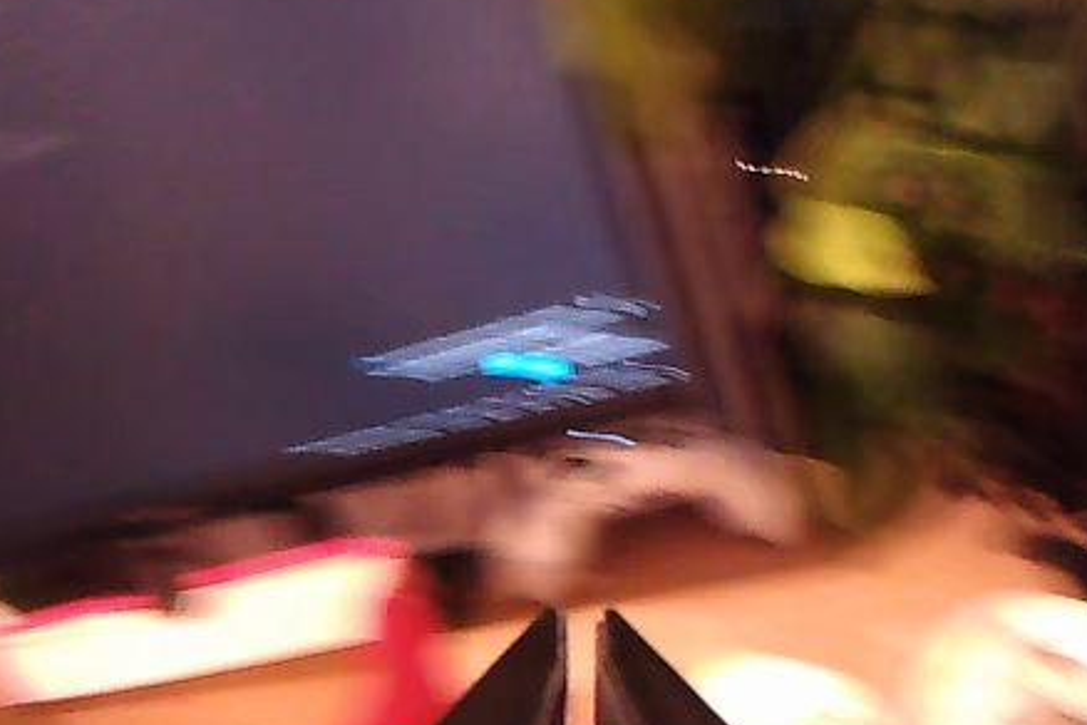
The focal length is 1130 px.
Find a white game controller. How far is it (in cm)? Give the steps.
Position in the image: (542, 537)
Edge pixels: (483, 545), (787, 469)
Size in the image = sqrt((787 - 483)**2 + (545 - 469)**2) = 313 px
True size ~ 16.6 cm
Distance from the camera = focal length * true size / size in the image = 1130 * 16.6 / 313 = 59.9 cm
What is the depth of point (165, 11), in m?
0.474
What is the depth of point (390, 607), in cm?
43.3
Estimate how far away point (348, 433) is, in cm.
51.2
